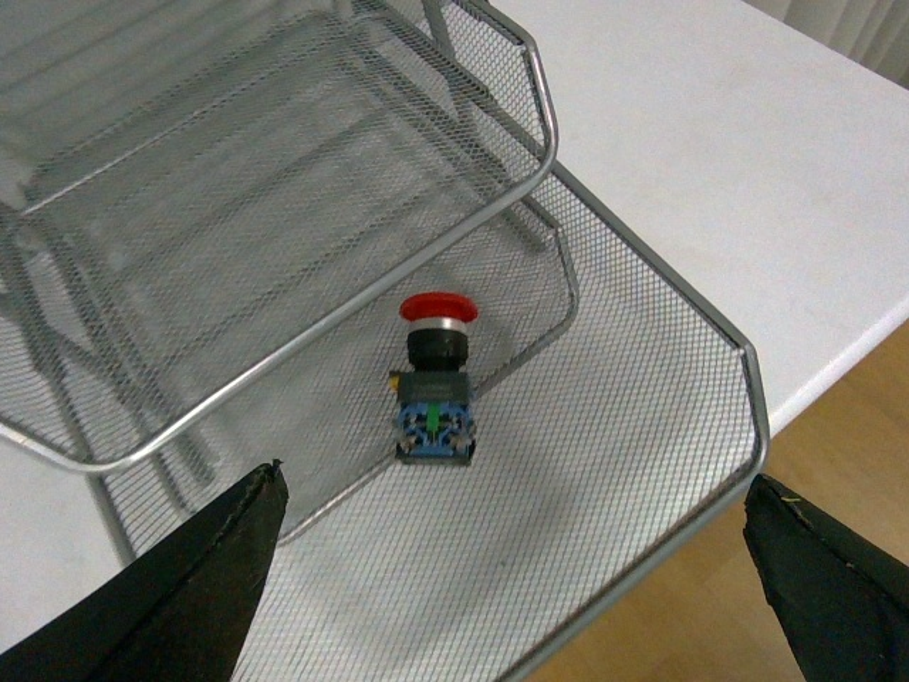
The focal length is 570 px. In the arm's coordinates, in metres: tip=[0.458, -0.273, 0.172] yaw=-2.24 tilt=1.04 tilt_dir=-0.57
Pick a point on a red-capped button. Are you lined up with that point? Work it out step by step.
Red-capped button: pixel (433, 304)
Going straight down, the gripper lands at: (531, 596)
Offset right in the picture ≈ -0.039 m
Offset up in the picture ≈ 0.126 m
Picture right, in the arm's axes = (cos(yaw), sin(yaw)) = (cos(-2.24), sin(-2.24)) = (-0.620, -0.784)
Picture up, in the arm's axes = (-sin(yaw), cos(yaw)) = (0.784, -0.620)
Move = offset right × picture right + offset up × picture up = -0.039 × (-0.620, -0.784) + 0.126 × (0.784, -0.620) = (0.123, -0.048) m
Goal = tip + move = (0.458, -0.273) + (0.123, -0.048) = (0.581, -0.321) m
Distance to move = √(0.123² + (-0.048)²) = 0.132 m
Lined up (within 0.02 m)? 0.132 ≥ 0.02, so no
